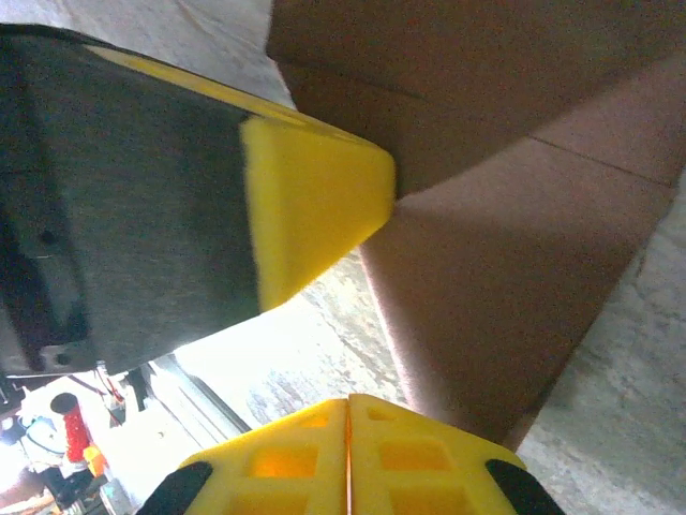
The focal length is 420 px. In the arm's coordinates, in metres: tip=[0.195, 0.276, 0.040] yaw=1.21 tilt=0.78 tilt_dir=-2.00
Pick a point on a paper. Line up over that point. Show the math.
Paper: at (504, 247)
Going straight down, the gripper lands at: (415, 365)
Gap right in the picture ≈ 0.019 m
Gap up in the picture ≈ 0.038 m
Picture right, in the arm's axes = (cos(yaw), sin(yaw)) = (cos(1.21), sin(1.21)) = (0.353, 0.936)
Picture up, in the arm's axes = (-sin(yaw), cos(yaw)) = (-0.936, 0.353)
Move = gap right · picture right + gap up · picture up = 0.019 · (0.353, 0.936) + 0.038 · (-0.936, 0.353) = (-0.029, 0.031) m
Goal = tip + move = (0.195, 0.276) + (-0.029, 0.031) = (0.166, 0.307) m
Length of the move = √((-0.029)² + 0.031²) = 0.042 m
Lined up already (within 0.02 m)? 0.042 ≥ 0.02, so no
